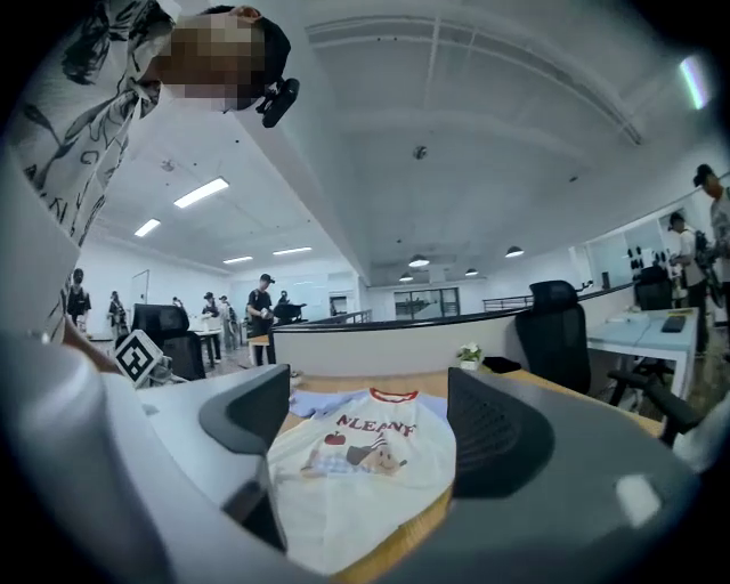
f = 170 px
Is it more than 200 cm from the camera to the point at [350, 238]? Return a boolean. true
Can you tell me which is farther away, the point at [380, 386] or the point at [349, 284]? The point at [349, 284], by depth.
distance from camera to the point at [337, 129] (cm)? Maybe 193 cm.
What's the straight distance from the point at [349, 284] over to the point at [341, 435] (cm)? 563 cm or so.
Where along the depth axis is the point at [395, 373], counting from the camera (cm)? Close to 82 cm.
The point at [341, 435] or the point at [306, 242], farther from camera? The point at [306, 242] is the more distant one.
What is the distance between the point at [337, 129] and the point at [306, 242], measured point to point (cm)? 391 cm
